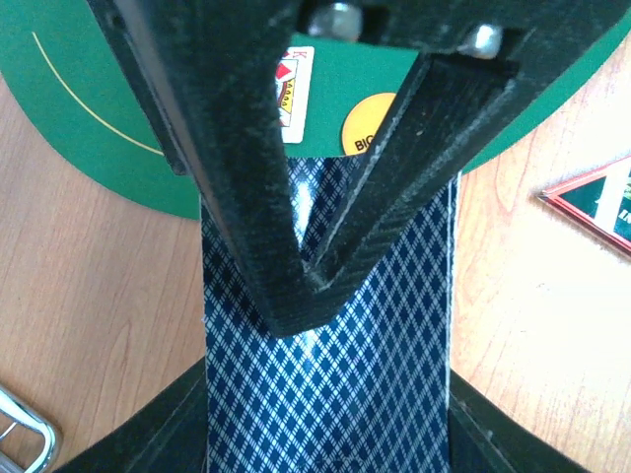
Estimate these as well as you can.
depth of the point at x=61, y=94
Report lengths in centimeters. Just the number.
27.0
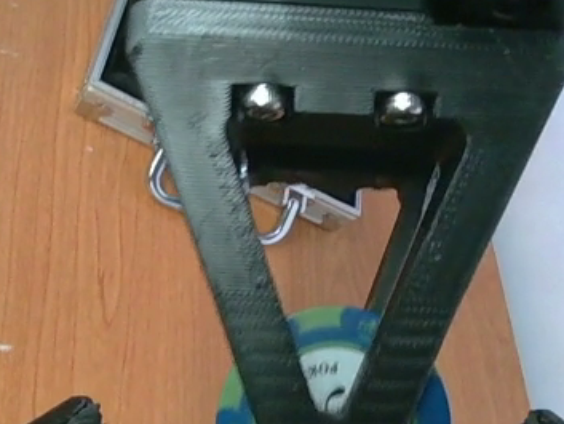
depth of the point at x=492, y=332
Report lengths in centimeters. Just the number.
54.0
